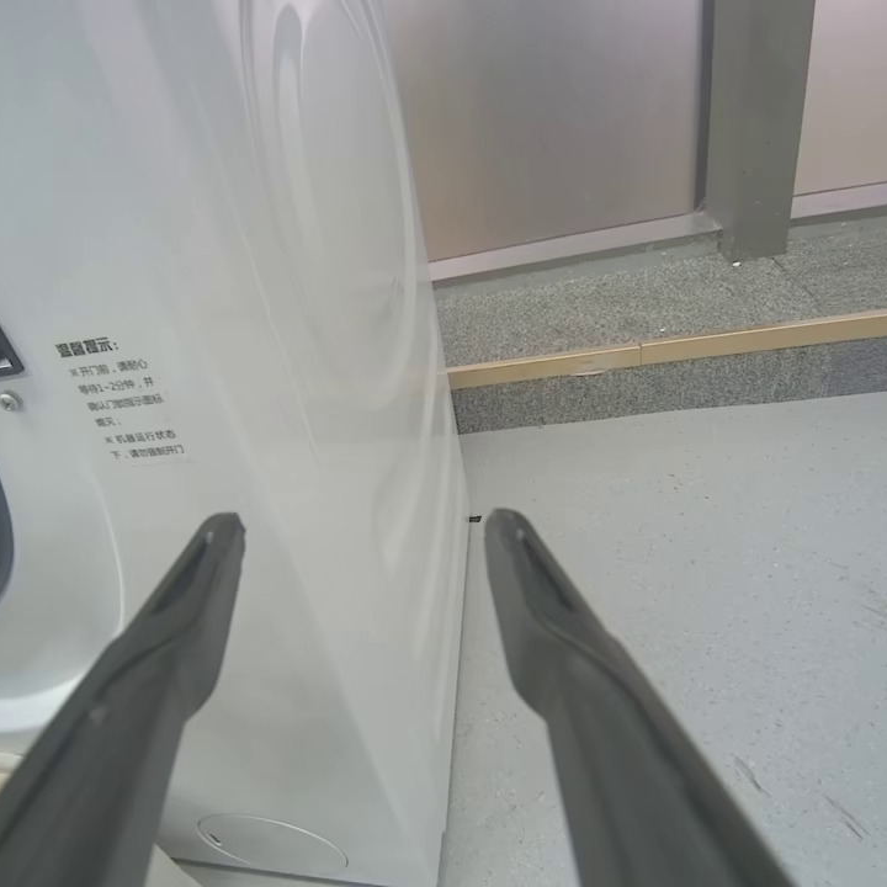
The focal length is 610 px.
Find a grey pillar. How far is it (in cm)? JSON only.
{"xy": [757, 111], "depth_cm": 87.3}
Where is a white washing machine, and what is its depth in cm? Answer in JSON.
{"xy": [295, 308], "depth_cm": 26.2}
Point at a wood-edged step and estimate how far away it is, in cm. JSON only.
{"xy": [812, 327], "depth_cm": 79.4}
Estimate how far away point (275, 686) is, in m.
0.297
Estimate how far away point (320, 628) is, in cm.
26.9
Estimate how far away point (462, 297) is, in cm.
112.8
